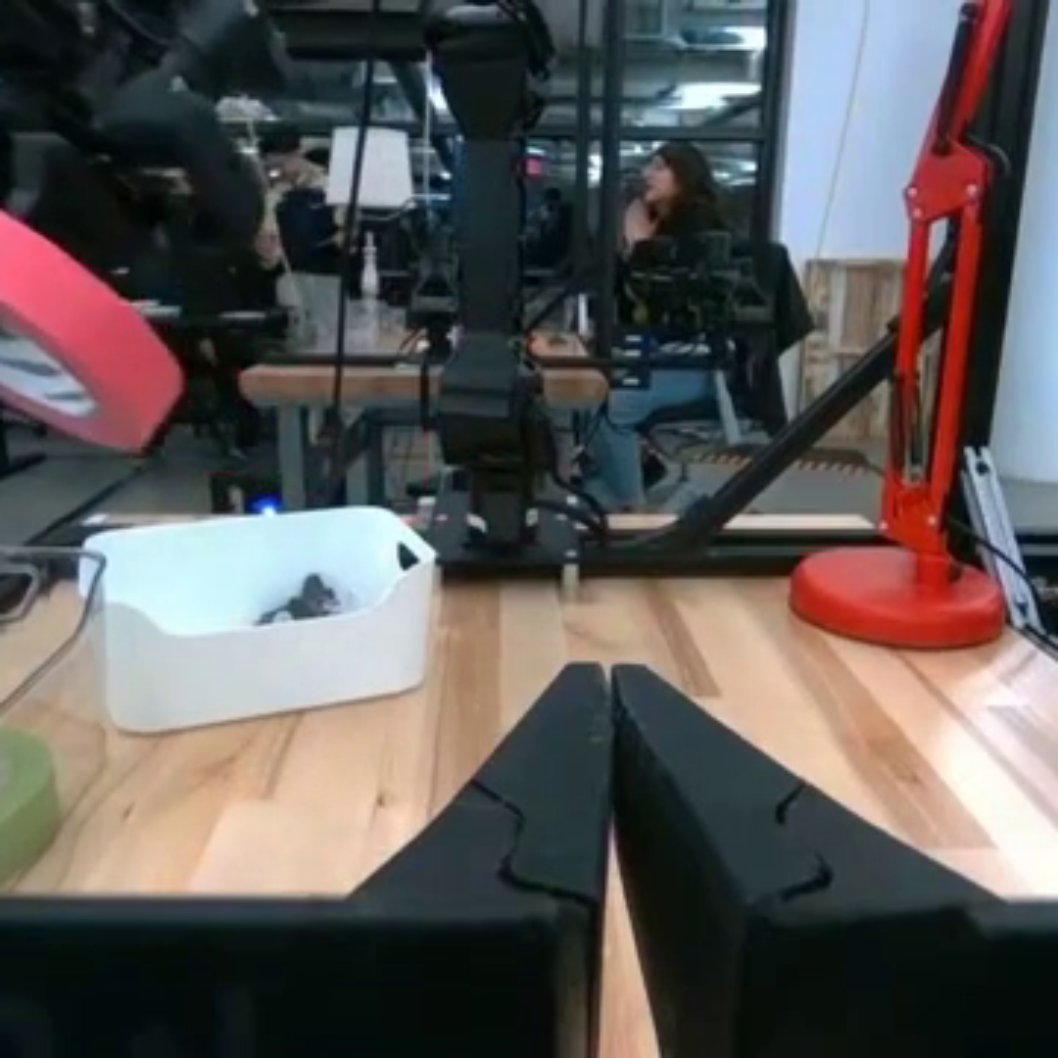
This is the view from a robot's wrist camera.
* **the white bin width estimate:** 18.0 centimetres
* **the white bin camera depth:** 51.3 centimetres
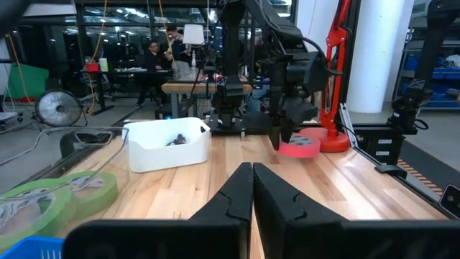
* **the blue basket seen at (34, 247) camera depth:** 25.2 centimetres
